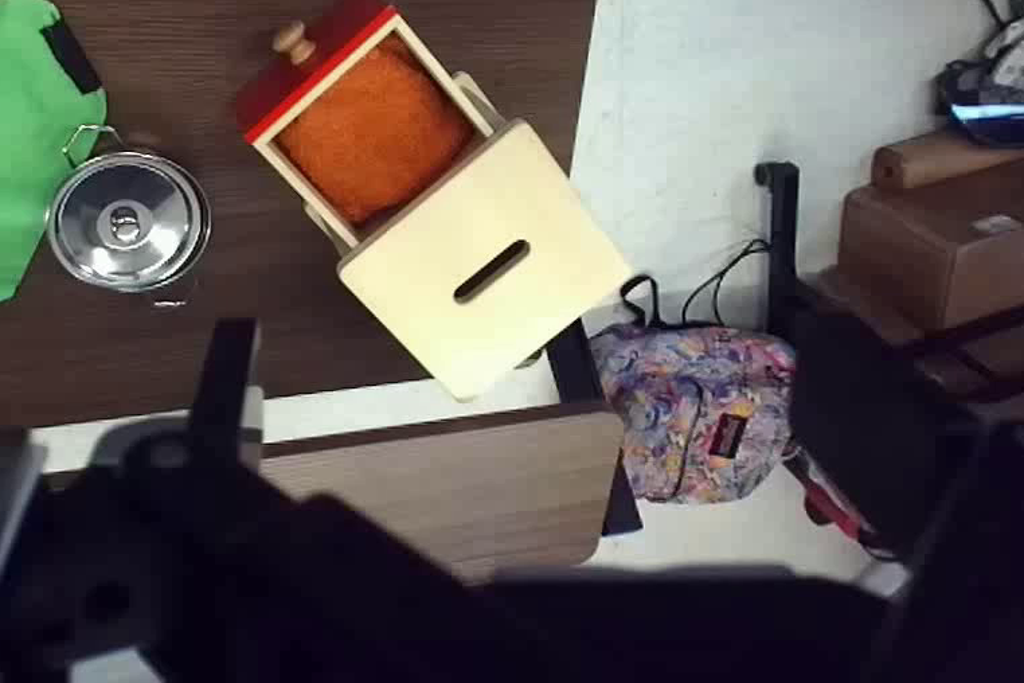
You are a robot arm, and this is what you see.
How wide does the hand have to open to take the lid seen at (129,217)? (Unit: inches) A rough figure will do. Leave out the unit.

4

